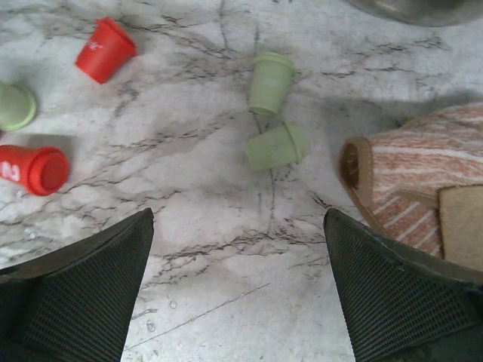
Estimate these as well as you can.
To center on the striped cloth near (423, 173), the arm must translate right.
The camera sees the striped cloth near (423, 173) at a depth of 19.6 centimetres.
